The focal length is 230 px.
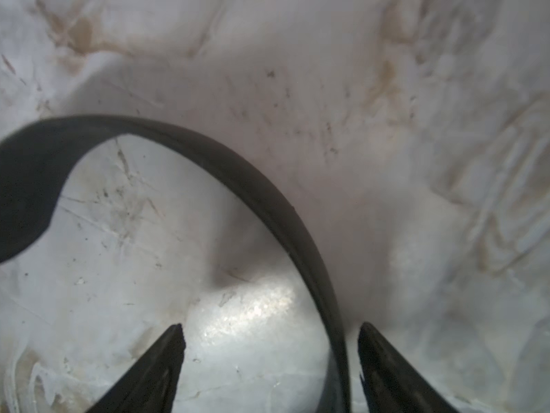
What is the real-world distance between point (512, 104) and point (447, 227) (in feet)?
0.137

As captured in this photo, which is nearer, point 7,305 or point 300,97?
point 300,97

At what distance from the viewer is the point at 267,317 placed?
10.8cm

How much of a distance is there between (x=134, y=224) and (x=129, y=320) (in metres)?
0.052

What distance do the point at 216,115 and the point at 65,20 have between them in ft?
0.247

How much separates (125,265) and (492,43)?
0.169 meters

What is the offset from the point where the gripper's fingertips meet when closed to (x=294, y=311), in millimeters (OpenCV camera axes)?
(10, -6, 10)

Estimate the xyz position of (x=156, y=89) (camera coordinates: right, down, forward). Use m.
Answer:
(-0.049, -0.045, 0.094)

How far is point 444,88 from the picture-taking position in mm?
78

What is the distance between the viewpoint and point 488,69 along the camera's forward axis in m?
0.076

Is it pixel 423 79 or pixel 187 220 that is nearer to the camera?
pixel 423 79

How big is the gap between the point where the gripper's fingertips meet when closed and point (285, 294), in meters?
0.017

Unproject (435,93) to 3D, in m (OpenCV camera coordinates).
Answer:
(0.055, -0.036, 0.079)

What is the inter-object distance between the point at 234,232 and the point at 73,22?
0.349 ft

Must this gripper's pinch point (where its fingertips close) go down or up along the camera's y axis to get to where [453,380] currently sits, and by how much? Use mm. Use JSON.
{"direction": "down", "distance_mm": 18}

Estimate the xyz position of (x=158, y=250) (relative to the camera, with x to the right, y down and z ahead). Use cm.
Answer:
(-5.6, 2.0, 11.1)

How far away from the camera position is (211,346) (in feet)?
0.384

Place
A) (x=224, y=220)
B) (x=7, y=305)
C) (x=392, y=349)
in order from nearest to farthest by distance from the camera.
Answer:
(x=392, y=349) → (x=224, y=220) → (x=7, y=305)

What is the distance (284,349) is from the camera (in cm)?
11.0

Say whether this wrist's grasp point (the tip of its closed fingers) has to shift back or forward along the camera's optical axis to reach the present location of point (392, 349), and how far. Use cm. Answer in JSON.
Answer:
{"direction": "back", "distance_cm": 1.8}

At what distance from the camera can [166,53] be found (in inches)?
3.58

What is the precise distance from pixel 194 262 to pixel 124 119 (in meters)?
0.066

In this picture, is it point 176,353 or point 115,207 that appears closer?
point 176,353

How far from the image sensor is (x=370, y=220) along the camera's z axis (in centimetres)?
9.1

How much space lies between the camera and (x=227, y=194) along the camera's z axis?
0.099 m

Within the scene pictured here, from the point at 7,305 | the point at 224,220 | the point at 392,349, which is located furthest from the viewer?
the point at 7,305

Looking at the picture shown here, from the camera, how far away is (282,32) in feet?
0.271
